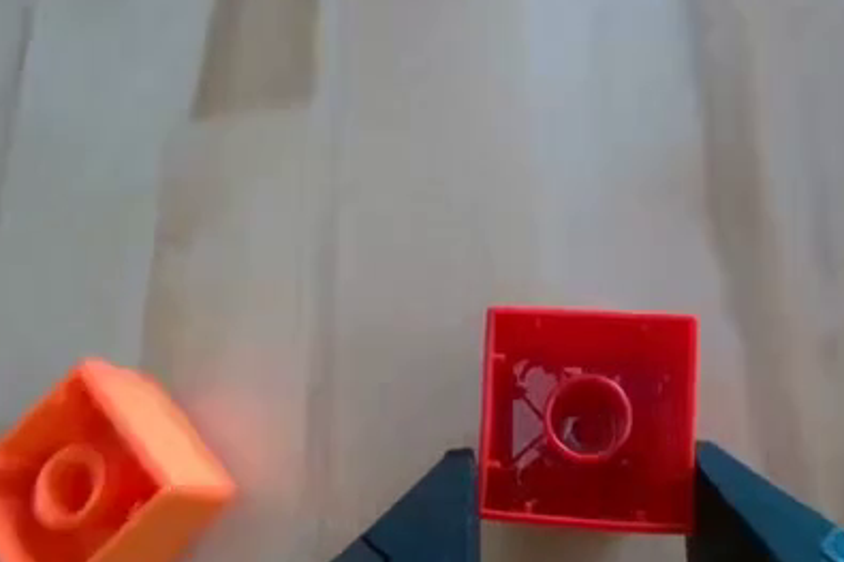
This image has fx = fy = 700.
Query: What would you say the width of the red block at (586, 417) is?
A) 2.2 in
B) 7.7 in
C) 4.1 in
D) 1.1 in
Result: D) 1.1 in
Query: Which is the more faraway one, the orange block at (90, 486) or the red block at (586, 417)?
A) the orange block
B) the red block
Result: A) the orange block
